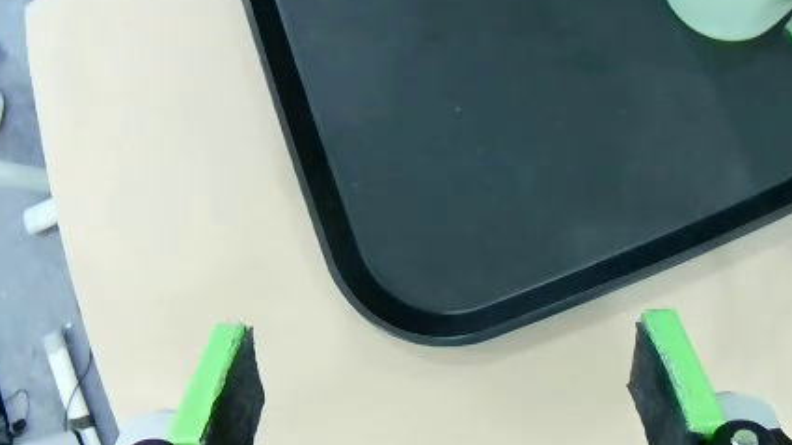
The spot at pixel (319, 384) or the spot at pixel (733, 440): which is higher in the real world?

The spot at pixel (733, 440)

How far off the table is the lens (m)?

Approx. 0.315 m

